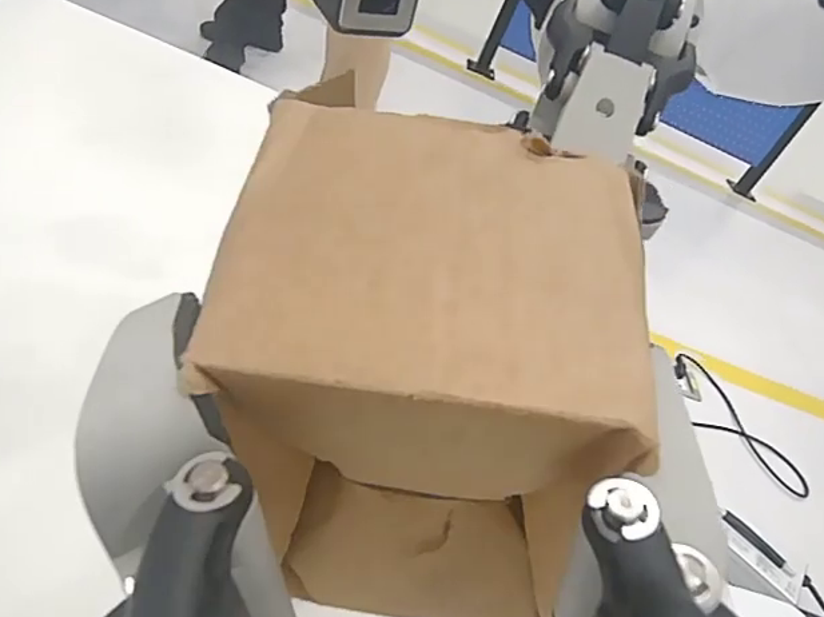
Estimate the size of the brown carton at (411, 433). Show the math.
Actual size: about 10.8 cm
Edge pixels: (360, 608), (503, 128)
Apparent size = sqrt((503 - 360)^2 + (608 - 128)^2) = 501 px
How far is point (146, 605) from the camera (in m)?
0.08
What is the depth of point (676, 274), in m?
2.29
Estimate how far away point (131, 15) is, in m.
2.01
